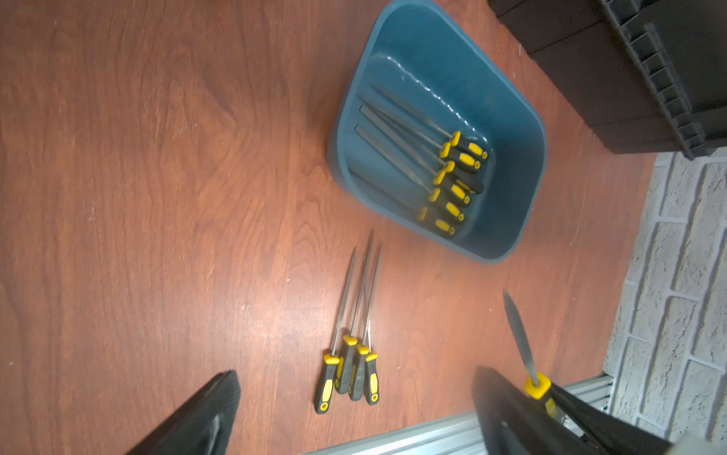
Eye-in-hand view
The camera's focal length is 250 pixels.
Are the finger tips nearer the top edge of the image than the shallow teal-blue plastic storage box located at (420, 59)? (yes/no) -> No
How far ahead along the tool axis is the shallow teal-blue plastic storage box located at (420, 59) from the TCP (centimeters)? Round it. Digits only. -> 24
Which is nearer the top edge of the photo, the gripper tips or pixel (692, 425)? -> The gripper tips
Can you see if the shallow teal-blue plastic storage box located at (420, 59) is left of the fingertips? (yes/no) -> No
